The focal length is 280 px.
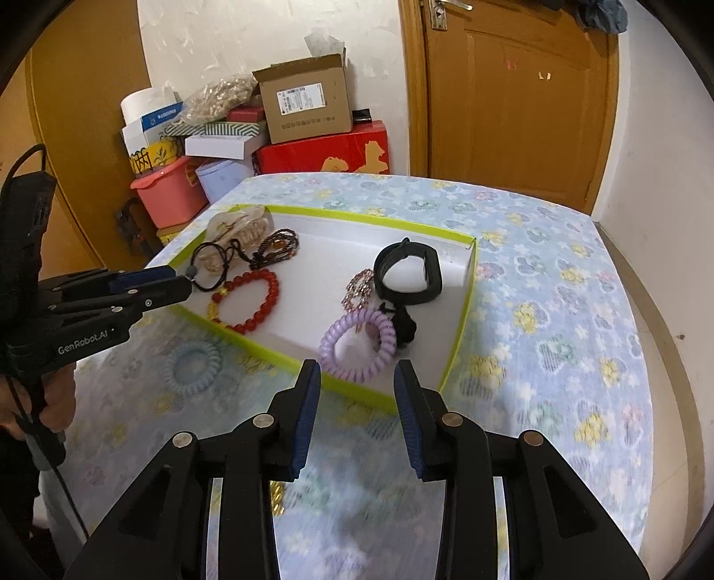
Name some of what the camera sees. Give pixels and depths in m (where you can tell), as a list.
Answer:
- purple spiral hair tie [359, 353]
- flowered blue cloth [558, 312]: 0.187 m

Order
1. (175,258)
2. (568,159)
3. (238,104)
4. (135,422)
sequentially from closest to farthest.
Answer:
(135,422)
(175,258)
(238,104)
(568,159)

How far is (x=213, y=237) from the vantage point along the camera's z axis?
0.260m

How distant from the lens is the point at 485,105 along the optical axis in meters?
0.669

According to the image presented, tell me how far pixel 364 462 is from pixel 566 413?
138 millimetres

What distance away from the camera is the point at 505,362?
167mm

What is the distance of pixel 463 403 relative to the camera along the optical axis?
0.504 ft

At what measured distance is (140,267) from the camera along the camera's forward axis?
2.408ft

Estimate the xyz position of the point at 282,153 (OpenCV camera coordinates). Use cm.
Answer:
(-21.7, -43.2, 71.3)

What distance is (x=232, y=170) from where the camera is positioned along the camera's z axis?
67.3cm

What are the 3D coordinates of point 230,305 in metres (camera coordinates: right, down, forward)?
(-0.113, 0.006, 0.232)

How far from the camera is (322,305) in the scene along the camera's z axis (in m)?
0.219

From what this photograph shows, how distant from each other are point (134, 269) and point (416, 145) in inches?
41.91

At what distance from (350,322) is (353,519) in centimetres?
12.6

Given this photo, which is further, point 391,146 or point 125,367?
point 391,146

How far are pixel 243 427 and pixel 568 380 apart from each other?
0.664 ft

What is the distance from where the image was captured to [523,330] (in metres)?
0.182

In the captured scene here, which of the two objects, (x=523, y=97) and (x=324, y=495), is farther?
(x=523, y=97)
